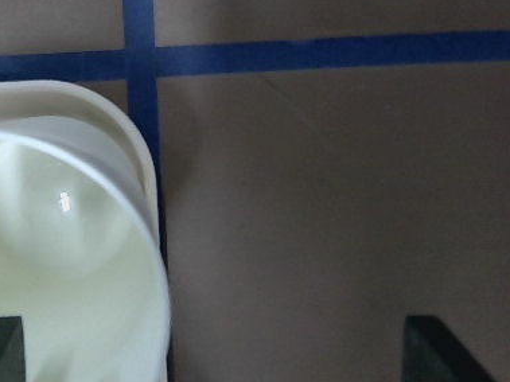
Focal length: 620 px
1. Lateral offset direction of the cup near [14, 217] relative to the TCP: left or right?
left
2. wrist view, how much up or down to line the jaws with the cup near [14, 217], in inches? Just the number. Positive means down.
-0.5
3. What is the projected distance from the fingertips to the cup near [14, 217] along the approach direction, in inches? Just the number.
2.0
